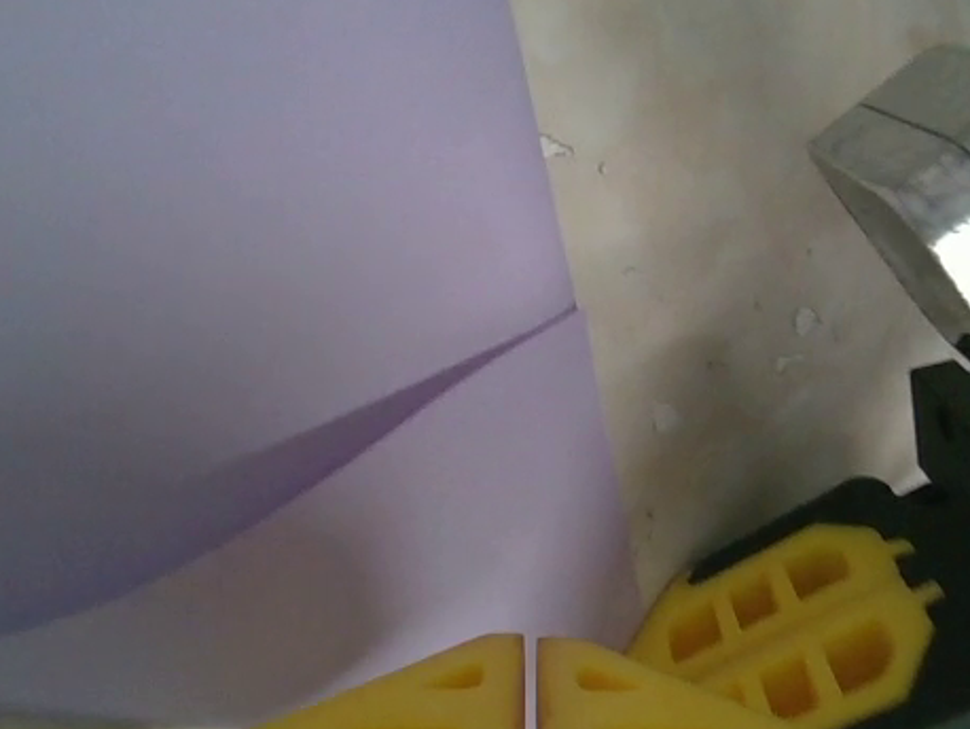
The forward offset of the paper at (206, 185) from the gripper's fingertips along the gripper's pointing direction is 2.3 cm.
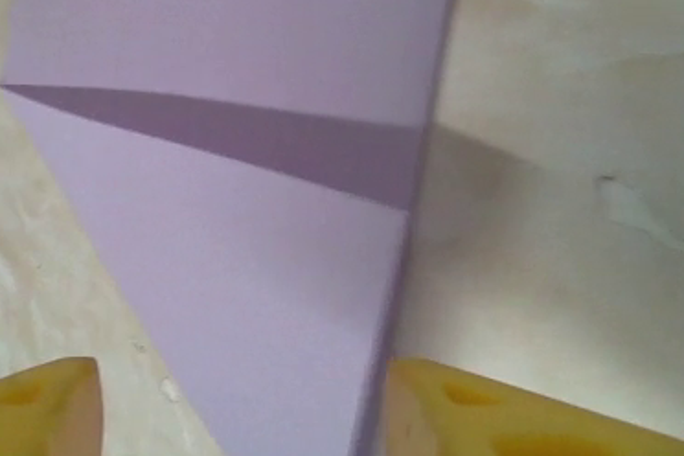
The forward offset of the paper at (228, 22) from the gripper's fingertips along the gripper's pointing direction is 9.3 cm.
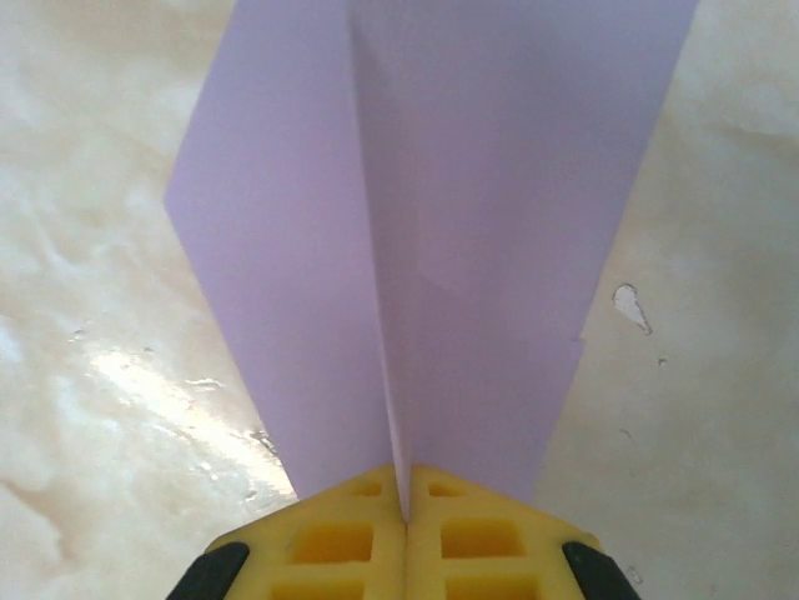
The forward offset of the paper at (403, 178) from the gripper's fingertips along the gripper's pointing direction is 4.2 cm.
